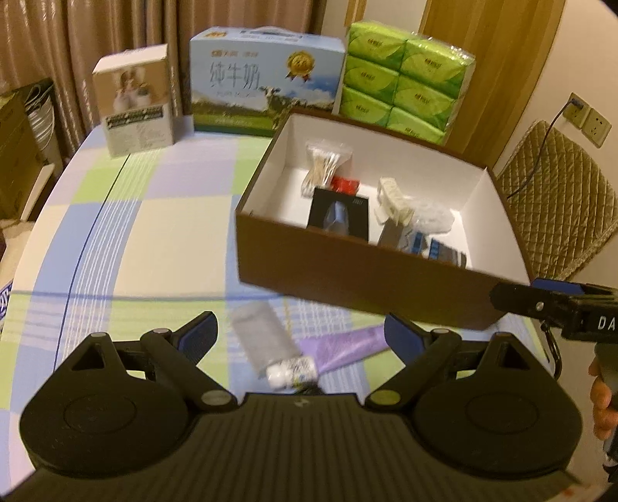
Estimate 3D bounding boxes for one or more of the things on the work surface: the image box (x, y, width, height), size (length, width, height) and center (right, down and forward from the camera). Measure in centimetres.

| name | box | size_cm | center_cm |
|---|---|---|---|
| white plastic bottle | [266, 356, 53, 34] | [4.7, 2.8, 3.1] | [-1.8, 12.4, 26.8] |

